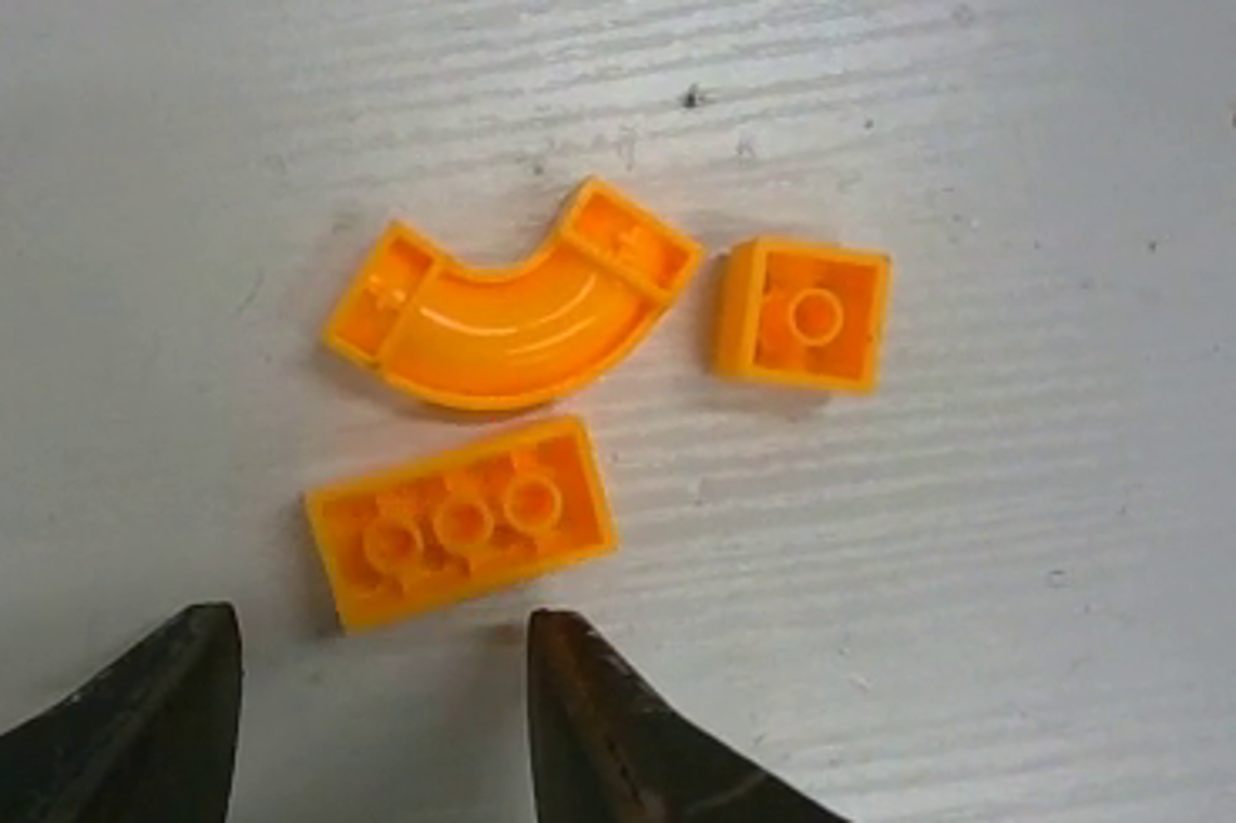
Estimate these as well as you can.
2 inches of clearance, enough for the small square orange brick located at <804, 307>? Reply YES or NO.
YES

